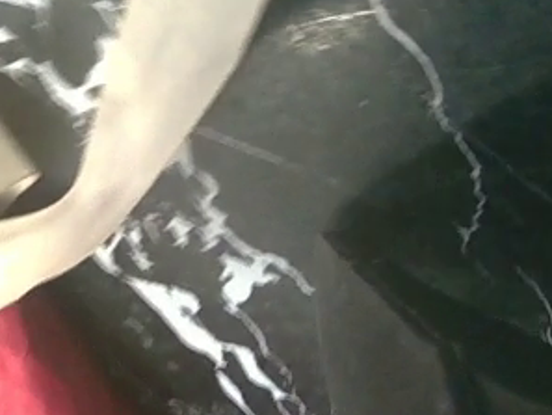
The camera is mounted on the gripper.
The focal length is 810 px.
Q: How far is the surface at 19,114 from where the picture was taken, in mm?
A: 177 mm
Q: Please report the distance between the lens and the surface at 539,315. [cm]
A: 14.6 cm
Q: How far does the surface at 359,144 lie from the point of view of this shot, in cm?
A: 13.7 cm
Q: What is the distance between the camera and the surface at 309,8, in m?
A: 0.123 m
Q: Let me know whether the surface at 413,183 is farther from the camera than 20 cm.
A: no
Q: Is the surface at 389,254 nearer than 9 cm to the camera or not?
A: no
